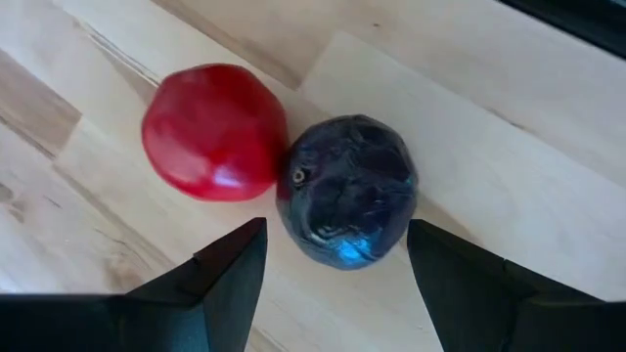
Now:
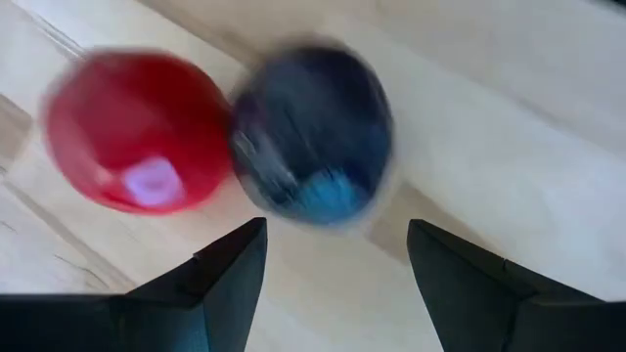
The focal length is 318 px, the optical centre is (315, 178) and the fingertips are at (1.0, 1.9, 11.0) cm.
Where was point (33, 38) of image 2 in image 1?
[82, 44]
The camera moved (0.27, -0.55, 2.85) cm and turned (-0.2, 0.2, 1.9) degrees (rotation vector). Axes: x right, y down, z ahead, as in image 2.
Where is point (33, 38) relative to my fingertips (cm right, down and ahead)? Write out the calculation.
Match in image 1: (82, 44)
Lens distortion: small
Without the rotation = (82, 44) rotated by (0.2, -0.2, -1.9) degrees = (76, 50)
Shift in x = 76 - 33 = 43 px
Pixels from centre = 76 - 315 = -239 px
Depth = (focal length × move right - pixels from centre × move ahead) / shift = (318 × 0.27 - (-239) × 2.85) / 43 = (85.86 - (-681.15)) / 43 = 767.01 / 43 = 17.8 cm
Right of the camera ≈ -16.0 cm
Down from the camera ≈ -8.0 cm
Offset = (right, down, depth) - fingertips = (-16.0, -8.0, 17.8) - (1.0, 1.9, 11.0) = (-17.0, -9.9, 6.8) cm
Between the fingers? no
